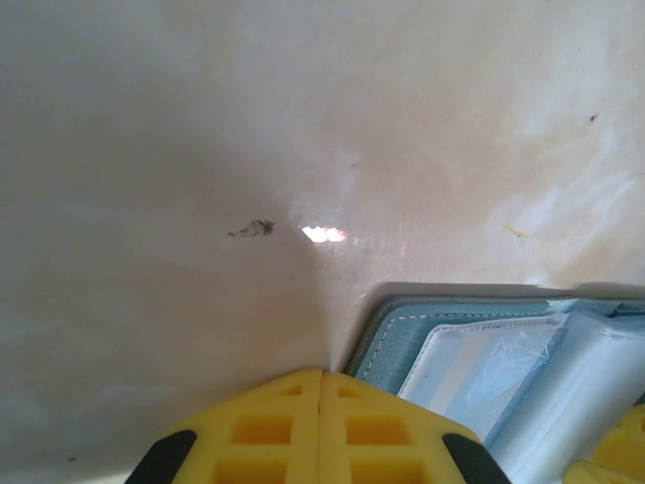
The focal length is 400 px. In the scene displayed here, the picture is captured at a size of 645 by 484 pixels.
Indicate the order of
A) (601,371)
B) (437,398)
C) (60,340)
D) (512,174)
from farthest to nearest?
1. (601,371)
2. (437,398)
3. (512,174)
4. (60,340)

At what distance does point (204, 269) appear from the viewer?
6.4 cm

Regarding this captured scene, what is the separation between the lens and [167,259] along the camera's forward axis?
0.199 feet

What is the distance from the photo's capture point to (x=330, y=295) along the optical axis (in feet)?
0.26

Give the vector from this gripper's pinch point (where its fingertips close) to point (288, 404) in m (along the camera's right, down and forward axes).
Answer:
(-0.006, -0.005, -0.021)

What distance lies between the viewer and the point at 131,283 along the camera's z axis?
60 mm

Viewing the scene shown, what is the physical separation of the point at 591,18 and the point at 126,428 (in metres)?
0.12

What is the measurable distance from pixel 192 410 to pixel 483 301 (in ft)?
0.24

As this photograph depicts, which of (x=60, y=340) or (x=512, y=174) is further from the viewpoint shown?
(x=512, y=174)

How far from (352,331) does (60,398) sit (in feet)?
0.18

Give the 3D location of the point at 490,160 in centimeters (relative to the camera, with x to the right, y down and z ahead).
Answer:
(3.5, -1.7, 7.9)

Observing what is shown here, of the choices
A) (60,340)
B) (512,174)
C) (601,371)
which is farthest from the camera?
(601,371)

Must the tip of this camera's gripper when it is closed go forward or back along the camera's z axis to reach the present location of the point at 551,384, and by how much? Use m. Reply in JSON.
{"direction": "forward", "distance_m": 0.028}

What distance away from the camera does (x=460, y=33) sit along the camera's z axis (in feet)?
0.20

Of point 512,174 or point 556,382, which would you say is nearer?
point 512,174

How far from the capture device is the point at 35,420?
6.5 centimetres

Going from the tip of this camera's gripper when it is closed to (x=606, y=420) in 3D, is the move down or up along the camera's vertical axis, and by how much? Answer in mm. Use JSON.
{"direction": "down", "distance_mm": 32}

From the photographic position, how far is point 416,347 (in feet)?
0.29

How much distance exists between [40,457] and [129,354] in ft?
0.09

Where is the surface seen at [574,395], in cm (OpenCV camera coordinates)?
(8.3, 4.8, 12.5)

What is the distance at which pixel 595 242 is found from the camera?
113mm

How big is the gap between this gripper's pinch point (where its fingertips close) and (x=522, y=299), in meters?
0.06

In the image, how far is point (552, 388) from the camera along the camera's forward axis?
0.12 m

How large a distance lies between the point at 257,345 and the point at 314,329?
0.040ft

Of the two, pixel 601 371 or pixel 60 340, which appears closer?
pixel 60 340

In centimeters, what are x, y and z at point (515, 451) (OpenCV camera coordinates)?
(6.7, 6.9, 13.2)

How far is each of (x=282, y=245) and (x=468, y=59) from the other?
44 mm
